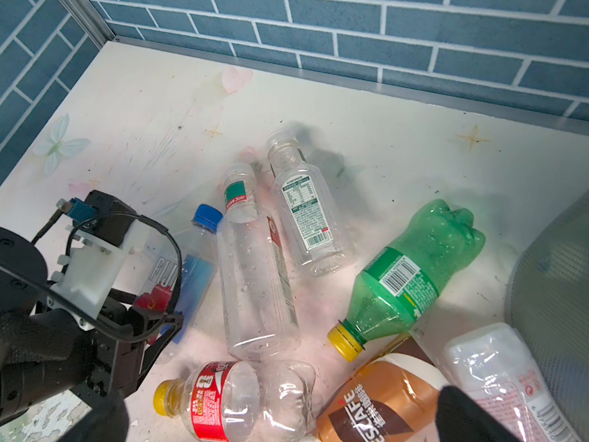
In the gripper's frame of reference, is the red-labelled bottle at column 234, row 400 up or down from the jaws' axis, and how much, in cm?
down by 14.3
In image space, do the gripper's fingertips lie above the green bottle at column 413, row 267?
no
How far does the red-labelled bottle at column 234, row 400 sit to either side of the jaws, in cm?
left by 3.3
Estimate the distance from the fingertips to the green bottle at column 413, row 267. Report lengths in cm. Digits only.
20.6
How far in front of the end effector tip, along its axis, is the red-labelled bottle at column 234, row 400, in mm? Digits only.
105
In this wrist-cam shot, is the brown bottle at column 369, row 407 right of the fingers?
yes
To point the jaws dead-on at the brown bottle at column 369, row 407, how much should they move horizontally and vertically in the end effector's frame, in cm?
right by 7.1 and down by 13.4
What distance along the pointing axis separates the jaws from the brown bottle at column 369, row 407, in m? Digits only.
0.092
